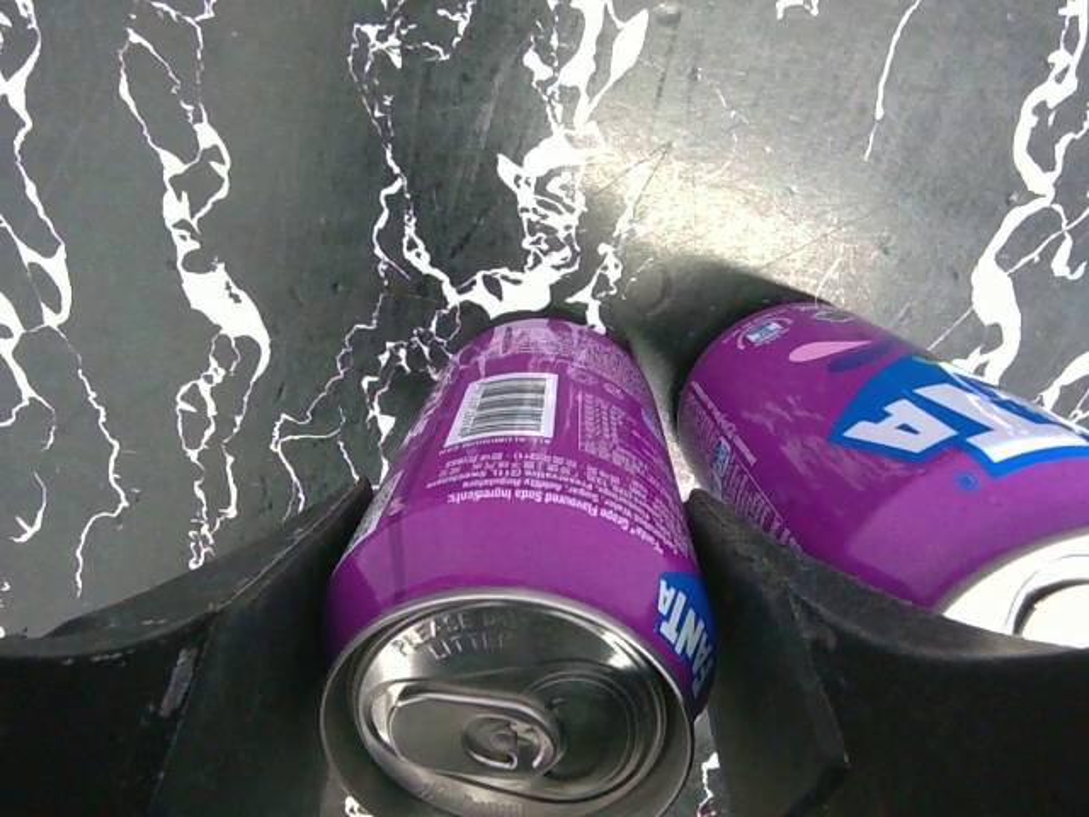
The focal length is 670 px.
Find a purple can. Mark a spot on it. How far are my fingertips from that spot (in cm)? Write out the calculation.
Where the fingertips would meet: pixel (524, 498), depth ≈ 14.9 cm
Purple can: pixel (519, 634), depth ≈ 8.6 cm
Ahead = object depth - fingertip depth = 8.6 - 14.9 = -6.3 cm
Right of the fingertips ≈ 0.0 cm
Down from the fingertips ≈ 1.0 cm
Distance = √(ahead² + right² + down²) = √((-6.3)² + 0.0² + 1.0²) = 6.4 cm
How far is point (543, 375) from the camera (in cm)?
13.9
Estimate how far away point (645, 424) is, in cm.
14.2
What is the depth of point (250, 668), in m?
0.072
